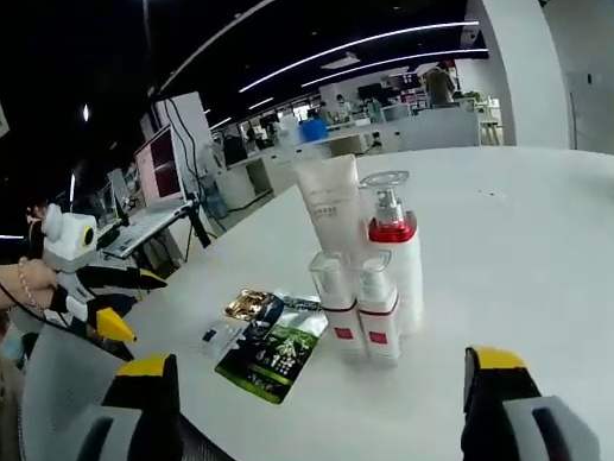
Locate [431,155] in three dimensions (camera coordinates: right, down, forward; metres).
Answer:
(0.484, -0.303, 0.866)

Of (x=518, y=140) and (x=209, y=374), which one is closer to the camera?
(x=209, y=374)

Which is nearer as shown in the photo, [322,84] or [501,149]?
[501,149]

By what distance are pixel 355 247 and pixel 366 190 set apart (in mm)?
58

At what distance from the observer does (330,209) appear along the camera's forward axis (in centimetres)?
22.0

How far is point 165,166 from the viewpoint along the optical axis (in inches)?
25.24

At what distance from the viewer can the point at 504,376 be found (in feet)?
0.191

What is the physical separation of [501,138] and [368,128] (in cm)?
165.4

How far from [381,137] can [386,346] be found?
2.359m

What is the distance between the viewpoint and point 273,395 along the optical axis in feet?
0.692

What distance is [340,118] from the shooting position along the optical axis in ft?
15.860

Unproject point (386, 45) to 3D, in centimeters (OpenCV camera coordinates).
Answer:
(155.1, -382.5, 390.7)

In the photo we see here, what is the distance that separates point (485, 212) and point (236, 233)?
2.038 ft

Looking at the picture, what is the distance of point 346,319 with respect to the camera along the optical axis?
19.3 cm

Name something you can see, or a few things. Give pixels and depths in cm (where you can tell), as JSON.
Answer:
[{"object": "red collar", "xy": [392, 232], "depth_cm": 18.7}, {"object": "gold foil sachet", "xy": [248, 304], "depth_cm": 36.9}, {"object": "white table", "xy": [559, 257]}, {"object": "small clear packet", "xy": [222, 336]}, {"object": "dark green-and-black sachet", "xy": [277, 357], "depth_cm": 25.4}, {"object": "tall white tube", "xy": [330, 201], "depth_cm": 21.7}]

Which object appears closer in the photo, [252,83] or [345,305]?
[345,305]

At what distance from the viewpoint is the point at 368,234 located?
0.201 metres

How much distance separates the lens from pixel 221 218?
140.94 inches
